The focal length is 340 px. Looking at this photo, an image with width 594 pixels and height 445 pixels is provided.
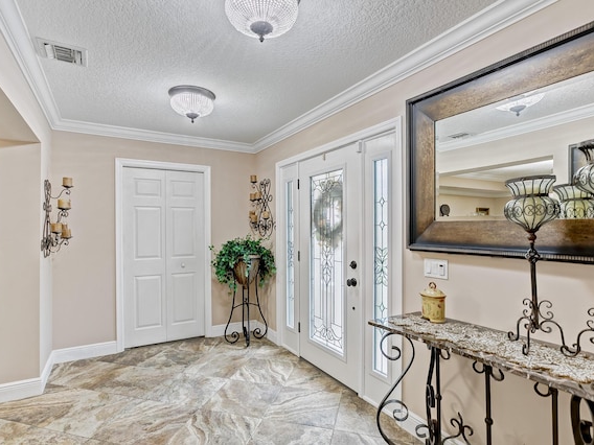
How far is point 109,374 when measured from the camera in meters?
3.18

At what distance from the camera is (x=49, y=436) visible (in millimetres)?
2248

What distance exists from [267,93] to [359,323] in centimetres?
202

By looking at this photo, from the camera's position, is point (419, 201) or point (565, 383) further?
point (419, 201)

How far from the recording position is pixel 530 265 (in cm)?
155

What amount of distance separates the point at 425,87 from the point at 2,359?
12.3ft

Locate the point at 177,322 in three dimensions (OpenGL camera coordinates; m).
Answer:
(-1.46, -1.21, -4.13)

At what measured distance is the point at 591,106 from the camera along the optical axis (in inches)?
58.3

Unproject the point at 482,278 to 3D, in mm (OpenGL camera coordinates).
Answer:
(1014, -306, -1905)

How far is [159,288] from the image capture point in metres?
4.02

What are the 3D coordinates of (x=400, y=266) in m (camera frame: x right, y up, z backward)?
(0.71, -0.31, -2.38)

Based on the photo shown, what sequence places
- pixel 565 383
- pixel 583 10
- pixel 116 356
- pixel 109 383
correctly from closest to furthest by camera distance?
pixel 565 383 < pixel 583 10 < pixel 109 383 < pixel 116 356

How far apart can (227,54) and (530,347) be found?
2.29 m

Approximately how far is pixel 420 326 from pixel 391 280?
0.61m

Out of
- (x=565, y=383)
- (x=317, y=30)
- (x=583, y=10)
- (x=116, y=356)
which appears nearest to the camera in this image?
(x=565, y=383)

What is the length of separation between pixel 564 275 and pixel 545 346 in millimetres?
328

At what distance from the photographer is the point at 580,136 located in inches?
59.6

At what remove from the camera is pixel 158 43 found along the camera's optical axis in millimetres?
2052

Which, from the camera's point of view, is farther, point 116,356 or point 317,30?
point 116,356

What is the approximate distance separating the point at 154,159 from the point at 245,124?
121cm

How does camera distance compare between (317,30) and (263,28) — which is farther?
(317,30)

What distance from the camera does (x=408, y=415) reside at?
230cm

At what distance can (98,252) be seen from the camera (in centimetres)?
366
